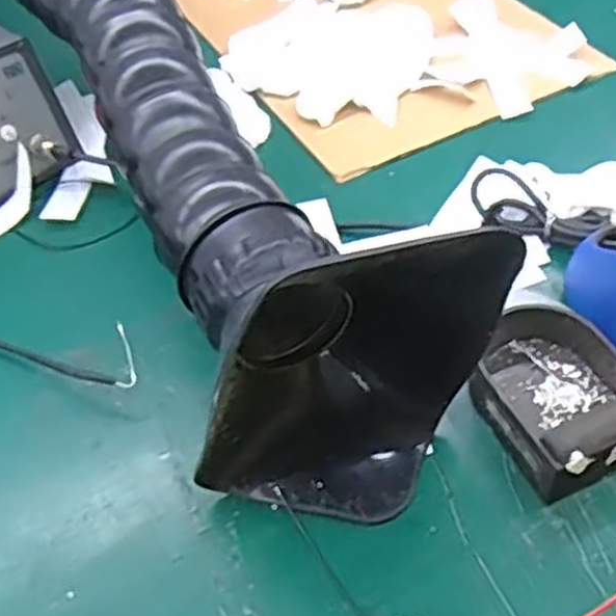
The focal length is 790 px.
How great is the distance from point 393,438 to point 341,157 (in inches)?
9.85

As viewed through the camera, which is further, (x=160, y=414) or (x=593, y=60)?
(x=593, y=60)

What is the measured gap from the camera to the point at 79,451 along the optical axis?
0.446 m

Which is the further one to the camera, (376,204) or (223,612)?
(376,204)

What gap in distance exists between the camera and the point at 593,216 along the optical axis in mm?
512

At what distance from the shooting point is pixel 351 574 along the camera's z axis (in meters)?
0.378

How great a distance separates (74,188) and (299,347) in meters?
0.276

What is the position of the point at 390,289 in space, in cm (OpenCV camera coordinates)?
(4.3, -1.0, 41.0)

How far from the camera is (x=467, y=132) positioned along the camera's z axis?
0.599 metres

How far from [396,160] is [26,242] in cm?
27.3

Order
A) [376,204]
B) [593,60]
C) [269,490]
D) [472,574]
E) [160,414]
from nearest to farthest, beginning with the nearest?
[472,574], [269,490], [160,414], [376,204], [593,60]

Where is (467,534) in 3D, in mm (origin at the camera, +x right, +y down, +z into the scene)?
(79, 111, 387)

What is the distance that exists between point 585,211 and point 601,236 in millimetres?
82

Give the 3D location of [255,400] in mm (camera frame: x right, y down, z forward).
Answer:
(-27, 47, 407)

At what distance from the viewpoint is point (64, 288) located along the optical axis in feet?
1.735

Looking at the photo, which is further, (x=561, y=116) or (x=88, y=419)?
(x=561, y=116)

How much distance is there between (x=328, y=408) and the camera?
0.414m

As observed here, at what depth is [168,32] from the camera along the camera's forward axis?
0.498 metres

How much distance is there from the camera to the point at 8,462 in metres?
0.447

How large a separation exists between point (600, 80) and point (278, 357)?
1.286 feet

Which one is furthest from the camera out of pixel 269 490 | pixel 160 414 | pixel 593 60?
pixel 593 60

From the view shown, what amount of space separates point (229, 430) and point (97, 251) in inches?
8.02

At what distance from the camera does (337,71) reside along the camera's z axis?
647mm
